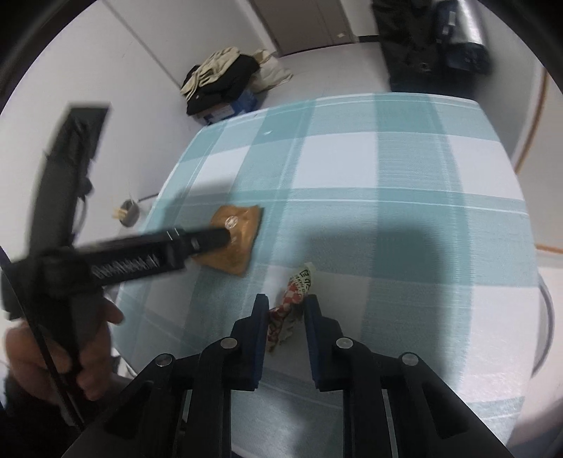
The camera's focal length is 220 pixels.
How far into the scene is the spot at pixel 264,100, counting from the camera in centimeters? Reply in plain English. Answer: That's 119.6 cm.
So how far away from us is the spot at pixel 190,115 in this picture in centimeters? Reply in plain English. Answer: The depth is 99.3 cm.
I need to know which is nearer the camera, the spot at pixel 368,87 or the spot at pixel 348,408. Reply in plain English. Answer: The spot at pixel 348,408 is closest.
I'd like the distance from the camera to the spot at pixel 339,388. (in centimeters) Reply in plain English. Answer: About 6.4 cm.
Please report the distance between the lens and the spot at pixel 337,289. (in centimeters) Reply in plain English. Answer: The depth is 13.2 cm.
